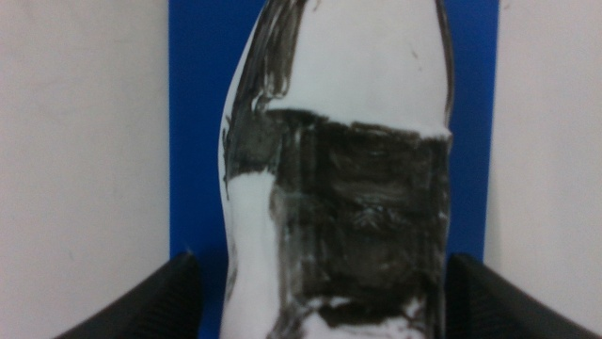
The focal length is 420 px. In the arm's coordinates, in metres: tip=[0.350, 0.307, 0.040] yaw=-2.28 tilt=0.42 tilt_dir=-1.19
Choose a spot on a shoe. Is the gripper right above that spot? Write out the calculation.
Shoe: pixel (348, 141)
Going straight down, the gripper lands at: (324, 282)
Error right in the image ≈ -0.004 m
Error up in the image ≈ 0.036 m
Image right, in the arm's axes = (cos(yaw), sin(yaw)) = (cos(-2.28), sin(-2.28)) = (-0.651, -0.759)
Image up, in the arm's axes = (-sin(yaw), cos(yaw)) = (0.759, -0.651)
Move = error right × image right + error up × image up = -0.004 × (-0.651, -0.759) + 0.036 × (0.759, -0.651) = (0.030, -0.020) m
Target = tip + move = (0.350, 0.307) + (0.030, -0.020) = (0.380, 0.287) m
Distance to move = √(0.030² + (-0.020)²) = 0.036 m
Lined up (within 0.02 m)? 0.036 ≥ 0.02, so no
